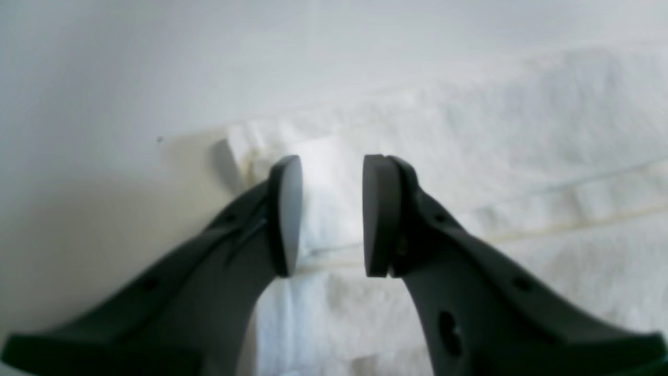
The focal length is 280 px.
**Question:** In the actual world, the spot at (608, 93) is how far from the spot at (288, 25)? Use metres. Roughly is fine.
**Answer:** 0.18 metres.

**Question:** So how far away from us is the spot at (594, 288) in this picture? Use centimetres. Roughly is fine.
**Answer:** 15 centimetres.

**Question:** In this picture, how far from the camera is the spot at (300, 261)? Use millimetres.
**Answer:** 160 millimetres.

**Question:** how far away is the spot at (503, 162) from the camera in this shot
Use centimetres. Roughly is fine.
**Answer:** 15 centimetres.

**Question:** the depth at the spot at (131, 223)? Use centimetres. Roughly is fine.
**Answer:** 17 centimetres.

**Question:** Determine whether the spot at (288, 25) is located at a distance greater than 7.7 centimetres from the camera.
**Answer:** Yes.

